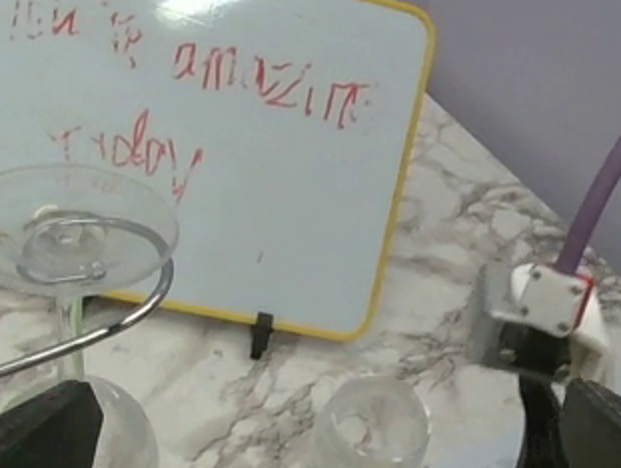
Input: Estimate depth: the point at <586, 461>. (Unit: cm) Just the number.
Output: 13.1
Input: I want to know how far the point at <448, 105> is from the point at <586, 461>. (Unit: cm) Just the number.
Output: 95.6
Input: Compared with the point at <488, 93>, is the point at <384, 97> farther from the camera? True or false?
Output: False.
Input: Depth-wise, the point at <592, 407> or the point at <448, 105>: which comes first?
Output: point at <592, 407>
